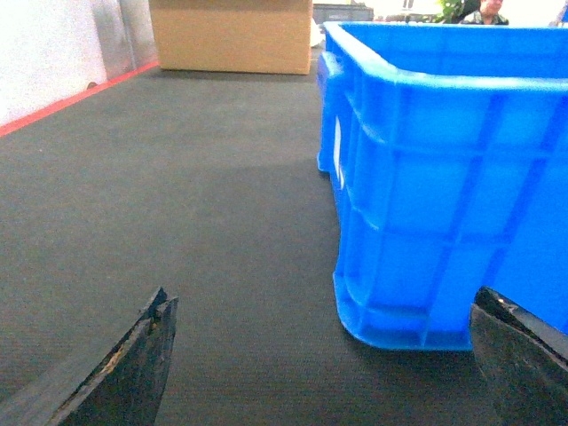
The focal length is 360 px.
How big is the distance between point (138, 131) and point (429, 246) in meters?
0.557

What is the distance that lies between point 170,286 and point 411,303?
0.181 meters

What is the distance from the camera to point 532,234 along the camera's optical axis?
0.612ft

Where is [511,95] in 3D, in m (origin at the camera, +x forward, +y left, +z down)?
(0.146, -0.089, -0.052)

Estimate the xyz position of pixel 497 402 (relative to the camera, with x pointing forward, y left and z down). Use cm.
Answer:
(9.0, -5.1, 4.6)

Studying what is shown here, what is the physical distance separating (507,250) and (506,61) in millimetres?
356

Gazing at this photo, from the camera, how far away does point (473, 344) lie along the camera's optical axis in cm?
10.1

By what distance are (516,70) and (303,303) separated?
0.406m

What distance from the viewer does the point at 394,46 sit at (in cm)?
43.0

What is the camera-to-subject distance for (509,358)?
8.4 centimetres

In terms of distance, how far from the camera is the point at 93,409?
66mm

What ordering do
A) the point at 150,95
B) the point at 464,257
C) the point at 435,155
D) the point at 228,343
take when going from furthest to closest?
the point at 150,95, the point at 228,343, the point at 464,257, the point at 435,155

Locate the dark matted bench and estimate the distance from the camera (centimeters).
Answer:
(178,223), 36.1 centimeters

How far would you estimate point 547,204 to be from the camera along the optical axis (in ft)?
0.579

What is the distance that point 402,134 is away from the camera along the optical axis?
163 millimetres

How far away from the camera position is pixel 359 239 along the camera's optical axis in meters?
0.223

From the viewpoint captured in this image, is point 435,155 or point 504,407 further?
point 435,155

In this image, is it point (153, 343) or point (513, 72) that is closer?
point (153, 343)
